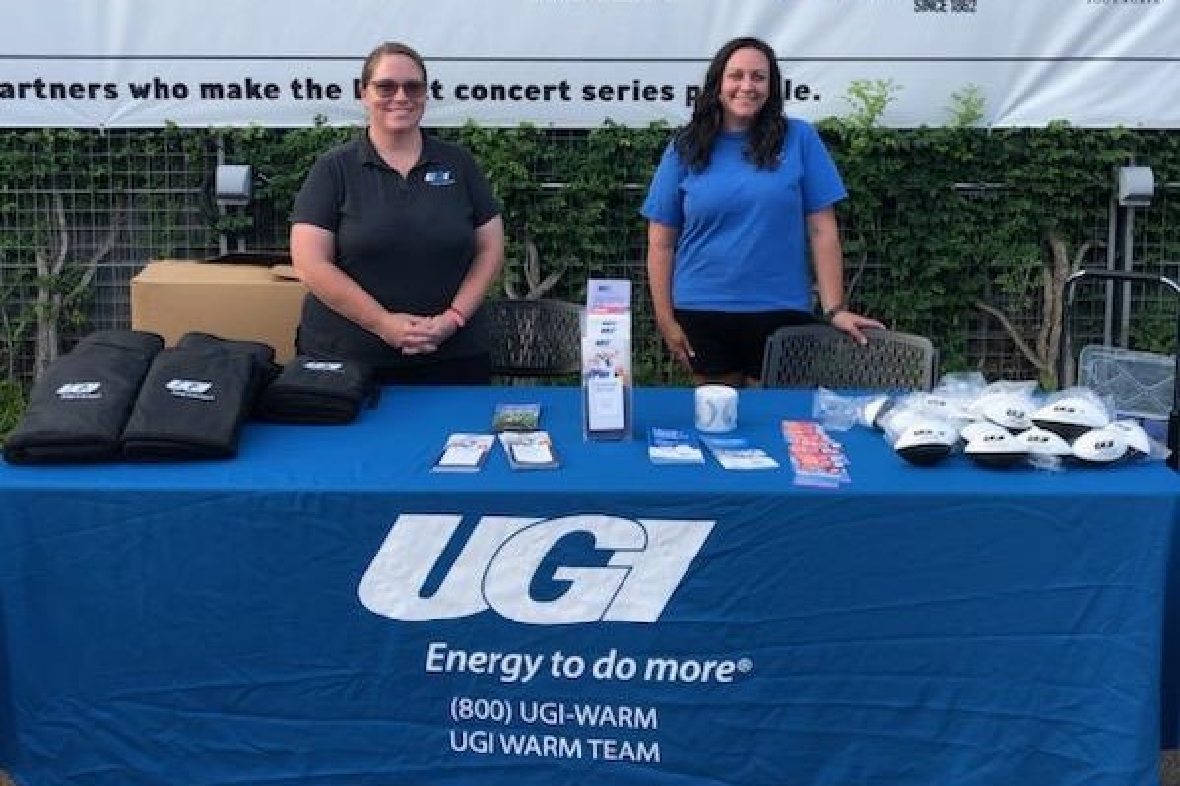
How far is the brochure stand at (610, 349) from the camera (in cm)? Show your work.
Endpoints: (606, 278), (606, 440)
Real size ~ 27.9 cm
Size in the image = 440 - 278 = 162 px
Focal length ~ 1250 px
Depth = focal length * real size / size in the image = 1250 * 27.9 / 162 = 215.3 cm
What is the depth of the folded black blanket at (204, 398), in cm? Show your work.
Endpoints: (124, 458), (269, 348)
Real size ~ 30.5 cm
Size in the image = sqrt((269 - 124)**2 + (458 - 348)**2) = 182 px
Depth = focal length * real size / size in the image = 1250 * 30.5 / 182 = 209.5 cm
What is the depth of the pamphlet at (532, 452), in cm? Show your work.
Endpoints: (504, 451), (554, 449)
Real size ~ 8.4 cm
Size in the image = sqrt((554 - 504)**2 + (451 - 449)**2) = 50 px
Depth = focal length * real size / size in the image = 1250 * 8.4 / 50 = 210.0 cm
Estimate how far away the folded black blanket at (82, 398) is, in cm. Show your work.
Endpoints: (4, 458), (163, 340)
Real size ~ 32.5 cm
Size in the image = sqrt((163 - 4)**2 + (458 - 340)**2) = 198 px
Depth = focal length * real size / size in the image = 1250 * 32.5 / 198 = 205.2 cm
